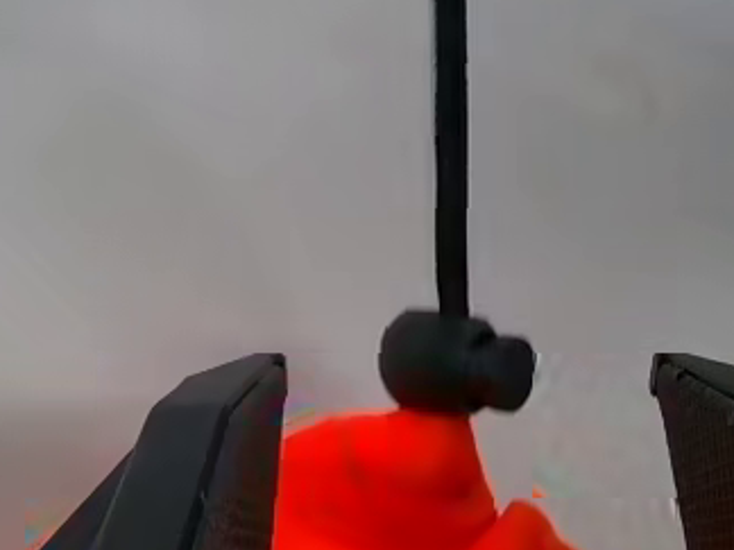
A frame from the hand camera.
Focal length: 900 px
Depth to the surface at 195,474, please. A rough figure will do.
0.07 meters

Can you estimate how far the surface at 524,354 is from the surface at 195,474? A rough figure will do.
0.05 meters

Check: the surface at 474,345 nearer than 0.05 meters to camera?
no

